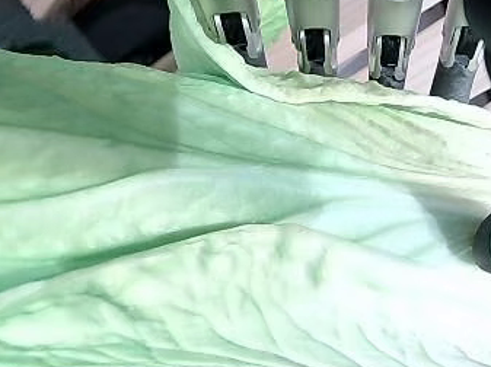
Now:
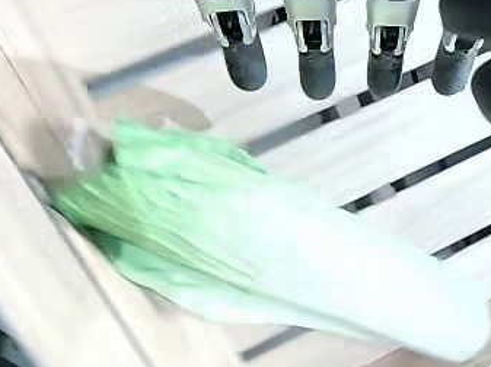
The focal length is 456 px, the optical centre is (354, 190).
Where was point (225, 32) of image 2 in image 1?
on the gripper
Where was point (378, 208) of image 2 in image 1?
out of view
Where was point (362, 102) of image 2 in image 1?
out of view
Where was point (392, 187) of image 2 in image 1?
out of view
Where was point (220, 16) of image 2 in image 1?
on the gripper
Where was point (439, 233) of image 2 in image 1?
out of view
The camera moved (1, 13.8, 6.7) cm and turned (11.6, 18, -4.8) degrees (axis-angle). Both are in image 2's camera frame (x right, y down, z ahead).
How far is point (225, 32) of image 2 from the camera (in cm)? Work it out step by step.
Match in image 1: it moves with the camera, so can't triangulate
Estimated depth ≈ 14.6 cm
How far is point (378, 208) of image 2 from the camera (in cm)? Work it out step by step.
Match in image 1: out of view, so can't triangulate
Estimated depth ≈ 38.7 cm
